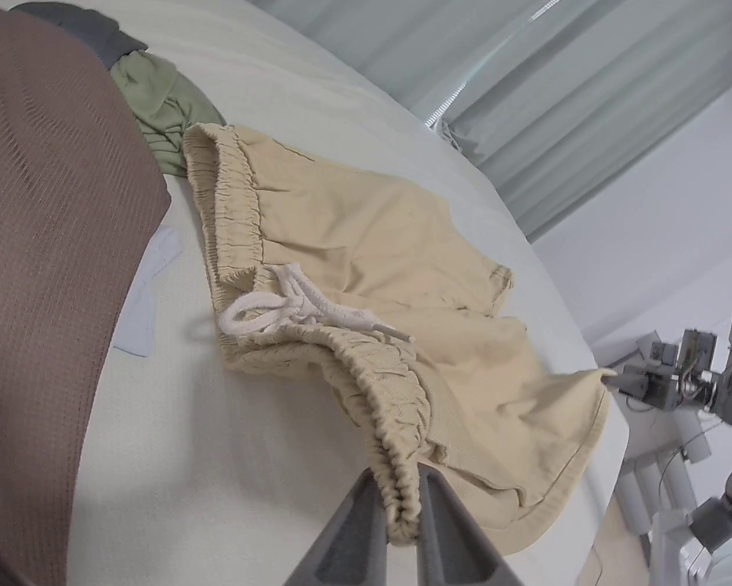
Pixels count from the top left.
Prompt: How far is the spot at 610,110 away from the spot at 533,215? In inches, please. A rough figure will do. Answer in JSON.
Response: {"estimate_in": 34}

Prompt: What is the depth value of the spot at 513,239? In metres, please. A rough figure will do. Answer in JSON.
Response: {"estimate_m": 0.97}

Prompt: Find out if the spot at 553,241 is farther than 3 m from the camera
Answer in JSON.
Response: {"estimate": false}

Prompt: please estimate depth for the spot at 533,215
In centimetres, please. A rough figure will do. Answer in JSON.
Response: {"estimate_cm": 190}

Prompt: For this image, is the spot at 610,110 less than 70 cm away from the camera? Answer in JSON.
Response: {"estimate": false}

